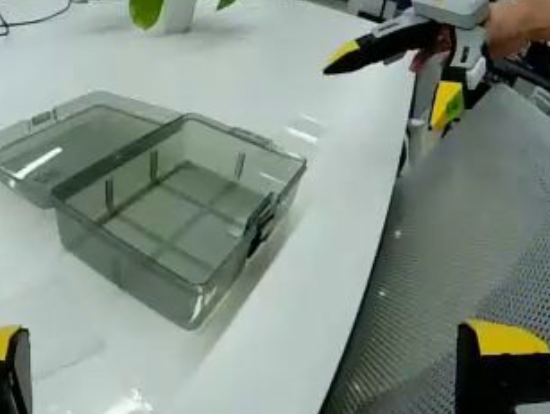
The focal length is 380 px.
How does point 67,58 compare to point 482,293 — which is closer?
point 482,293

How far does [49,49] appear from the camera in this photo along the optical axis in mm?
512

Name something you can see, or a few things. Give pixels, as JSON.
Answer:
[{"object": "grey mesh chair", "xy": [473, 276]}, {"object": "open smoky-clear plastic box", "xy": [180, 207]}]

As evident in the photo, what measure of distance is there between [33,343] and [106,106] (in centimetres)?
25.8

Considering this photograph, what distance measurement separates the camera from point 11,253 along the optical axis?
0.208 metres

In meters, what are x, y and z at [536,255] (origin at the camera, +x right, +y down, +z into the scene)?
(0.158, 0.033, 0.187)

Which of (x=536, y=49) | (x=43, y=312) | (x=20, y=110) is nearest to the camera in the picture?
(x=43, y=312)

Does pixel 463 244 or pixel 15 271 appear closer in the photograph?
pixel 15 271

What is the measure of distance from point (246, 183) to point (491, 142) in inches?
8.98

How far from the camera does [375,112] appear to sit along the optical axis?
581 millimetres

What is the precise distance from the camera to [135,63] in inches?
20.66

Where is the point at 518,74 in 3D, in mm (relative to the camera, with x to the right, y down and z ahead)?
(1863, -922, 2284)

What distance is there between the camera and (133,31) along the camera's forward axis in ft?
2.206

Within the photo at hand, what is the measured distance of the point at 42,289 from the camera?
0.198 meters

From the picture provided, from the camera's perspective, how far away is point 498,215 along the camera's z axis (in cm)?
24.0

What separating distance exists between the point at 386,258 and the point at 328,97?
13.65 inches

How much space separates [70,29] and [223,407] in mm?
747

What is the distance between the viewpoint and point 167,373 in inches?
7.25
